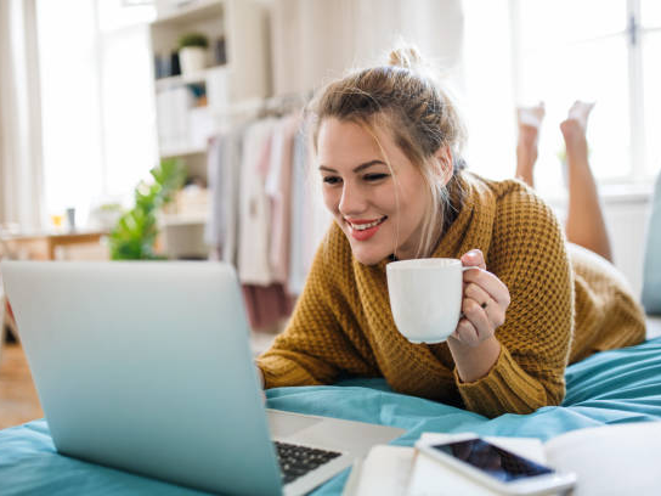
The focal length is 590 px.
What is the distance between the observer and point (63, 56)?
504 cm

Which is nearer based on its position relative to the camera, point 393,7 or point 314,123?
point 314,123

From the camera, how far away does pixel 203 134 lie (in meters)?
3.63

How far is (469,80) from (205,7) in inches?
65.3

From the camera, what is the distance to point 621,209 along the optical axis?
258cm

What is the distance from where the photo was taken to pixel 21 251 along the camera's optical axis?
3.63 metres

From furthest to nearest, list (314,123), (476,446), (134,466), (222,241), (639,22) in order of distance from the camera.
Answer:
(222,241) → (639,22) → (314,123) → (134,466) → (476,446)

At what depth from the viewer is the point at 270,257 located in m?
3.16

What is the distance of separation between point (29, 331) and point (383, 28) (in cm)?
281

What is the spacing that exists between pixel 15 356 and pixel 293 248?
2058mm

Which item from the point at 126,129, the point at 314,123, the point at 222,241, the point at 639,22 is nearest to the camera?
the point at 314,123

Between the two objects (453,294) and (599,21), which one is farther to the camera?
(599,21)

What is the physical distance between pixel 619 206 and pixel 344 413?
86.5 inches

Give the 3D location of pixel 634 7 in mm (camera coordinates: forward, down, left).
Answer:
(2717, -1110, -1407)

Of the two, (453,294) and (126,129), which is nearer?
(453,294)

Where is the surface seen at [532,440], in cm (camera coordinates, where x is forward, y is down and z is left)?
(61, 20, -21)

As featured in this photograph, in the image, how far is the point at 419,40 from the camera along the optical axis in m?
3.00

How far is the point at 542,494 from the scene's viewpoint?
479mm

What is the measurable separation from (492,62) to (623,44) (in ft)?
1.99

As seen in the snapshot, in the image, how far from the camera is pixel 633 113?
2797 millimetres

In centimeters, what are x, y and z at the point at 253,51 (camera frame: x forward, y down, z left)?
(354, -118, 46)

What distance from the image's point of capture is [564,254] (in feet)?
3.33

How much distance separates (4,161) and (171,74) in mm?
2121
